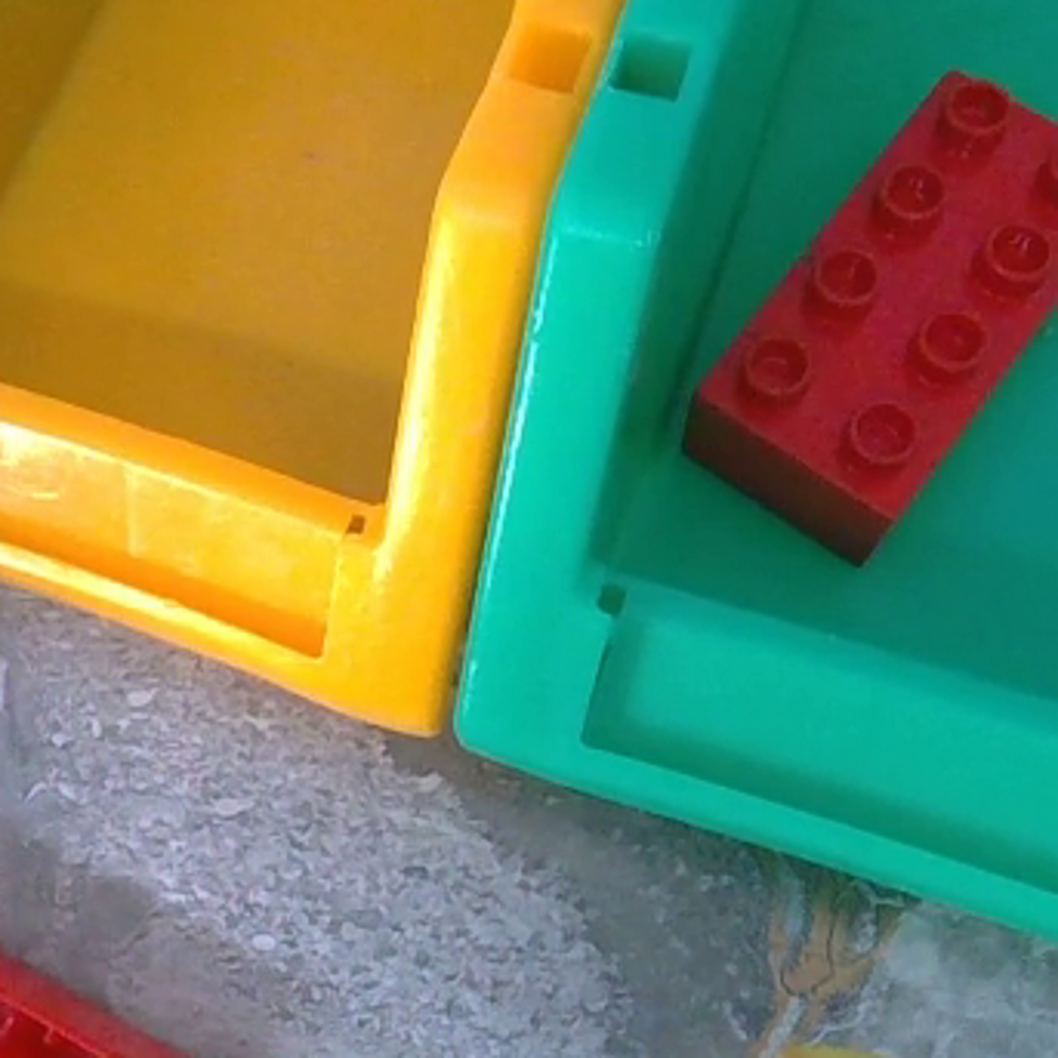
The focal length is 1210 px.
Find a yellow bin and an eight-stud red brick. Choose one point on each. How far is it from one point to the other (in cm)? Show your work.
Yellow bin: at (72, 473), depth ≈ 14.9 cm
Eight-stud red brick: at (920, 303), depth ≈ 16.1 cm
Gap in the image plane ≈ 11.3 cm
Depth gap = 16.1 − 14.9 = 1.2 cm
Total distance = √(gap in the image plane² + depth gap²) = √(11.3² + 1.2²) = 11.4 cm
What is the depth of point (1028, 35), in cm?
19.2
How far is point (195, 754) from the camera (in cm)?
18.3
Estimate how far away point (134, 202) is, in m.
0.204
